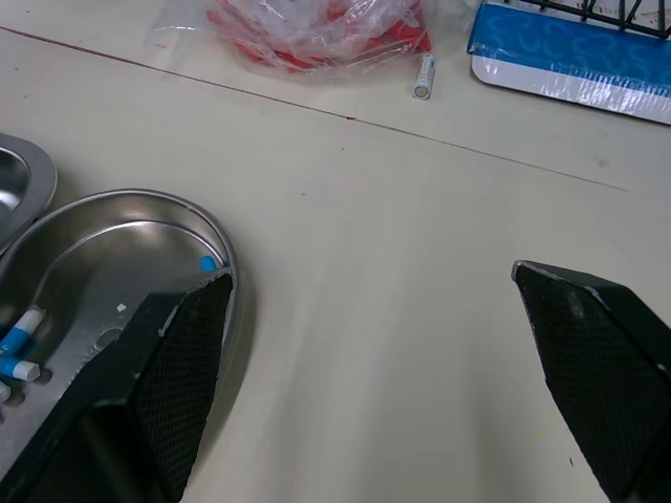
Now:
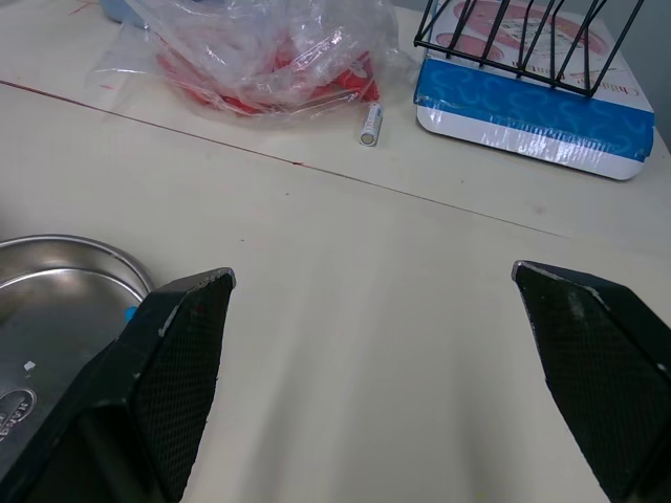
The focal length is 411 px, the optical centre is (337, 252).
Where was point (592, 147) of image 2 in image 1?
[663, 94]
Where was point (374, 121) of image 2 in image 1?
[428, 72]
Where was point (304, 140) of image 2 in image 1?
[356, 95]
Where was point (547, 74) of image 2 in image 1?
[616, 15]
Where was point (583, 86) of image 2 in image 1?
[657, 26]
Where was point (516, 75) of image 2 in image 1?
[581, 18]
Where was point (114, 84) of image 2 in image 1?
[168, 43]
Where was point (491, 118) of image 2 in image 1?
[551, 67]
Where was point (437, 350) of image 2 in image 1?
[495, 301]
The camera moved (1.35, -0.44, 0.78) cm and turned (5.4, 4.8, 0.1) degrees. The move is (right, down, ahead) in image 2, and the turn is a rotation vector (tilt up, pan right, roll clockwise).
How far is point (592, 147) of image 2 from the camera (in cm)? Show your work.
Match in image 1: (663, 94)
Lens distortion: small
Corrected for the turn = (663, 94) rotated by (-5.4, -4.8, -0.1) degrees = (602, 144)
Disparity in x = 602 - 592 = 10 px
Pixels from centre = 602 - 337 = 265 px
Depth = (focal length * move right - pixels from centre * move ahead) / disparity = (411 * 1.35 - 265 * 0.78) / 10 = (554.85 - 206.7) / 10 = 348.15 / 10 = 34.8 cm
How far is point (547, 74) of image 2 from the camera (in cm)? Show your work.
Match in image 1: (616, 15)
Lens distortion: small
Corrected for the turn = (616, 15) rotated by (-5.4, -4.8, -0.1) degrees = (557, 74)
Disparity in x = 557 - 547 = 10 px
Pixels from centre = 557 - 337 = 220 px
Depth = (focal length * move right - pixels from centre * move ahead) / disparity = (411 * 1.35 - 220 * 0.78) / 10 = (554.85 - 171.6) / 10 = 383.25 / 10 = 38.3 cm
